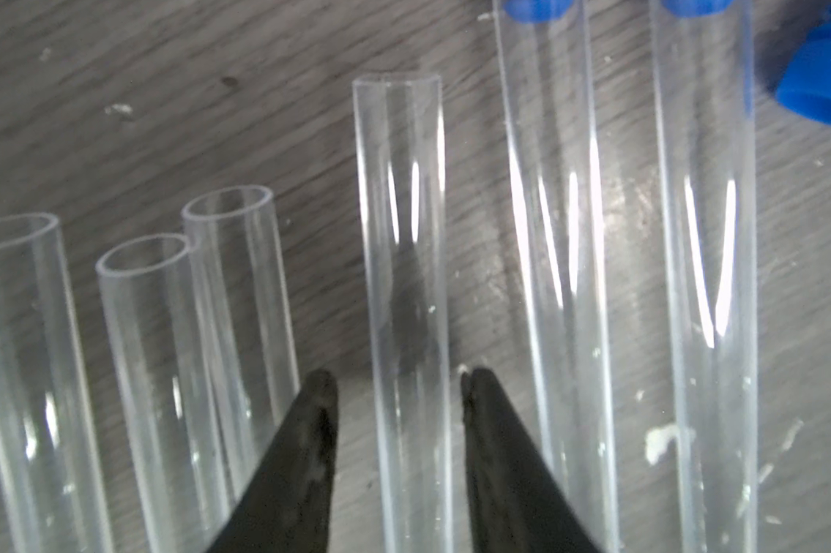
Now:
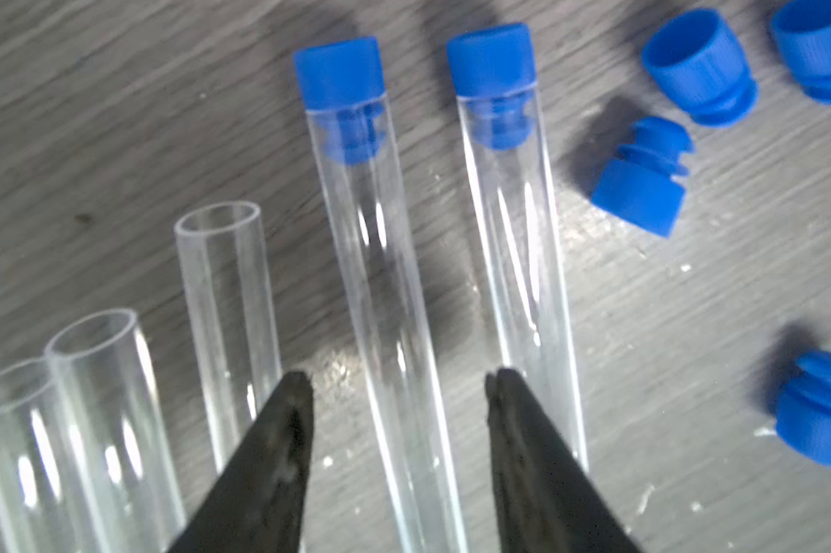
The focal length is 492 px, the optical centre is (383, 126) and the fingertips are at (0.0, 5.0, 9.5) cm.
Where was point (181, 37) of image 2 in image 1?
out of view
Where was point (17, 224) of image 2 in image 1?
[160, 84]
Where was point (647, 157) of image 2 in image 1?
out of view
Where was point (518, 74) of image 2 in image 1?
out of view
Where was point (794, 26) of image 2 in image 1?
out of view
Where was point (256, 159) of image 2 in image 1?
[417, 26]
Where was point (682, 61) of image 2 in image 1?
out of view
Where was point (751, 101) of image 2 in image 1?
out of view
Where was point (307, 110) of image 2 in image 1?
out of view
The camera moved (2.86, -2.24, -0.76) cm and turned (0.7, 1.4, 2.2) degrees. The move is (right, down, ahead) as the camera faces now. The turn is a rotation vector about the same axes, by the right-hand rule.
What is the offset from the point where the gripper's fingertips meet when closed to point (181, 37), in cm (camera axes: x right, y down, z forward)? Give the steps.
Same point in image 1: out of view, so can't triangulate
Estimated depth ≈ 9.2 cm
Right of the camera = (x − centre x) × depth ÷ focal length = (181 − 383) × 9.2 ÷ 492 = -3.8 cm
Down from the camera = (y − centre y) × depth ÷ focal length = (37 − 126) × 9.2 ÷ 492 = -1.7 cm
From the fingertips = (right, down, depth) − fingertips = (-3.8, -1.7, 9.2) − (0.0, 5.0, 9.5) = (-3.8, -6.7, -0.3) cm
Between the fingers? no
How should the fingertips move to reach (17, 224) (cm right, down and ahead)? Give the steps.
Same point in image 1: (160, 84)
Lens distortion: small
Corrected for the turn = (160, 84) rotated by (-0.7, -1.4, -2.2) degrees = (144, 99)
Disparity in x = 144 − 17 = 127 px
Pixels from centre = 144 − 383 = -239 px
Depth = (focal length × move right − pixels from centre × move ahead) ÷ disparity = (492 × 2.86 − (-239) × (-0.76)) ÷ 127 = (1407.12 − 181.64) ÷ 127 = 1225.48 ÷ 127 = 9.6 cm
Right of the camera = (x − centre x) × depth ÷ focal length = (17 − 383) × 9.6 ÷ 492 = -7.1 cm
Down from the camera = (y − centre y) × depth ÷ focal length = (224 − 126) × 9.6 ÷ 492 = 1.9 cm
From the fingertips = (right, down, depth) − fingertips = (-7.1, 1.9, 9.6) − (0.0, 5.0, 9.5) = (-7.1, -3.1, 0.1) cm
Between the fingers? no
